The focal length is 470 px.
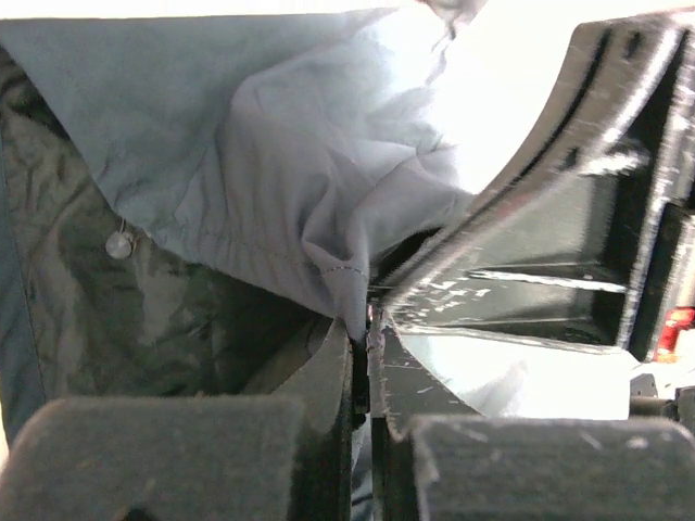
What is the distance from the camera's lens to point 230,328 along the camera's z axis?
32.7 centimetres

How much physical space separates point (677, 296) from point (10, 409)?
1.039ft

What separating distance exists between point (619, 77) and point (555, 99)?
0.027 meters

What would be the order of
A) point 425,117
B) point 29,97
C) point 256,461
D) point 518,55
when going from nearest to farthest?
1. point 256,461
2. point 29,97
3. point 425,117
4. point 518,55

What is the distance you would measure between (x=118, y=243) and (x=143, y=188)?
0.039 m

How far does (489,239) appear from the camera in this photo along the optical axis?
147mm

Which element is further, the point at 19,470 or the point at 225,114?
the point at 225,114

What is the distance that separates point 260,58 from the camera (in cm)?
34.7

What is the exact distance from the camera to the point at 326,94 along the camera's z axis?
354mm

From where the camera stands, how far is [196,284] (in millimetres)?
320

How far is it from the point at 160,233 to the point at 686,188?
0.921ft

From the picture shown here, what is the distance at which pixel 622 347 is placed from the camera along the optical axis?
144 millimetres

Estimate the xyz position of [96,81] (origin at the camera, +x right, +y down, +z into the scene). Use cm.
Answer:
(-15.4, -11.0, 29.2)

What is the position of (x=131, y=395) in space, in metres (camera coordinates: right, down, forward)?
(-0.131, 0.083, 0.290)

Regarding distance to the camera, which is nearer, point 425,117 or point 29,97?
point 29,97

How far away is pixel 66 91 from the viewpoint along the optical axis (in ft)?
0.929

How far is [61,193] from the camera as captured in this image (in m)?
0.285
